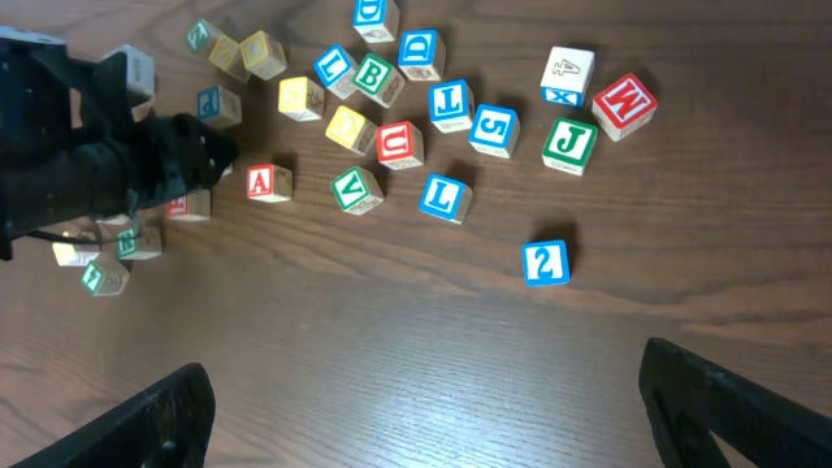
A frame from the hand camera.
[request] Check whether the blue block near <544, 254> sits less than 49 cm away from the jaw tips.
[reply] yes
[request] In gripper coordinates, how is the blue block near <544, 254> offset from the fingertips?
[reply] 9.1 cm to the right, then 6.5 cm down, then 19.1 cm forward
